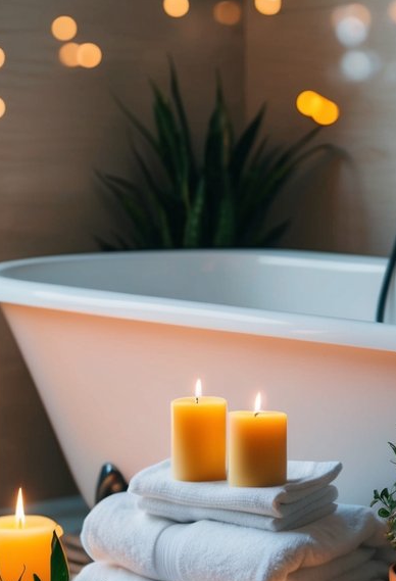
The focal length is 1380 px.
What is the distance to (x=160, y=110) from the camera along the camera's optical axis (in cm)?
343

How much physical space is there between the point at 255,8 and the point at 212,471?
2072 millimetres

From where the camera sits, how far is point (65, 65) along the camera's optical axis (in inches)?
132

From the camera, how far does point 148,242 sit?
3434 mm

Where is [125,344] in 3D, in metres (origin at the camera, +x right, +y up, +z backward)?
(-0.13, -0.10, -2.48)

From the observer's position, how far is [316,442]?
7.12ft

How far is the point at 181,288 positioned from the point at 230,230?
259mm

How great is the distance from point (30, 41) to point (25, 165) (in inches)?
11.4

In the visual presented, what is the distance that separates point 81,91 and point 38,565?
1.64 m

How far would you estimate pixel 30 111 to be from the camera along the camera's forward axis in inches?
130

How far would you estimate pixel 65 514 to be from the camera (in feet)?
10.9

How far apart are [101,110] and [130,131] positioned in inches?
4.0

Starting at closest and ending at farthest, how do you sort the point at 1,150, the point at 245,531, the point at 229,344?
the point at 245,531 < the point at 229,344 < the point at 1,150

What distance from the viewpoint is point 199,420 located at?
6.24ft

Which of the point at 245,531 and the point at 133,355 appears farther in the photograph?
the point at 133,355

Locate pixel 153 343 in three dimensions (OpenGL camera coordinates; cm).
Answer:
(-8, -9, -241)

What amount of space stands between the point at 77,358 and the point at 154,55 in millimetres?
1202

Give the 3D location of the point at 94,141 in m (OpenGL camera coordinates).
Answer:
(-0.26, 0.37, -3.42)

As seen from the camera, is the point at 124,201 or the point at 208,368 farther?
the point at 124,201

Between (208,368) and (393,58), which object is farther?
(393,58)

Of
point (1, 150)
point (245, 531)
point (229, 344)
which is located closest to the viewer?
point (245, 531)

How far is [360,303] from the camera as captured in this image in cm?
300

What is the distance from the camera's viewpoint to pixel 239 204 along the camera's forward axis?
347 centimetres
